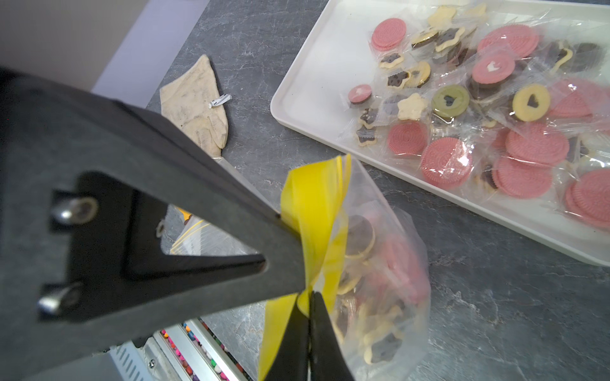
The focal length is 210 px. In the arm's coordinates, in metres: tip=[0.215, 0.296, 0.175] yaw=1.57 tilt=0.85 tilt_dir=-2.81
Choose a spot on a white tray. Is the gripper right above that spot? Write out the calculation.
White tray: at (333, 64)
Going straight down, the gripper lands at: (358, 281)
Offset right in the image ≈ -0.015 m
Offset up in the image ≈ 0.284 m
Image right, in the arm's axes = (cos(yaw), sin(yaw)) = (cos(1.57), sin(1.57)) = (0.001, 1.000)
Image up, in the arm's axes = (-sin(yaw), cos(yaw)) = (-1.000, 0.001)
Move = offset right × image right + offset up × image up = -0.015 × (0.001, 1.000) + 0.284 × (-1.000, 0.001) = (-0.284, -0.015) m
Target = tip + move = (0.215, 0.296) + (-0.284, -0.015) = (-0.069, 0.281) m
Distance to move = √((-0.284)² + (-0.015)²) = 0.284 m
Lined up (within 0.02 m)? 0.284 ≥ 0.02, so no
